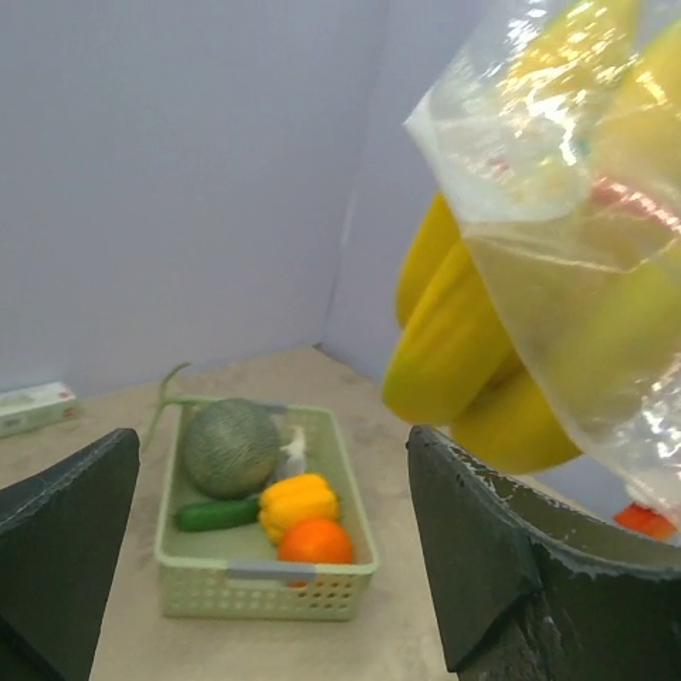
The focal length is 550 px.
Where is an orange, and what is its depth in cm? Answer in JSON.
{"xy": [315, 539], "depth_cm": 55.3}
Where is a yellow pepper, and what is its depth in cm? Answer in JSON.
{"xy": [300, 497], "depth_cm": 61.2}
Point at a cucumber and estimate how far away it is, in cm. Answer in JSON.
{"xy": [202, 517], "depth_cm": 61.6}
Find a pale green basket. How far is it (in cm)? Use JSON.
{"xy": [224, 573], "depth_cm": 48.5}
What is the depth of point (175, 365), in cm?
94.3
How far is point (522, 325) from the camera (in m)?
0.17
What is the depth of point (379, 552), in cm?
65.0
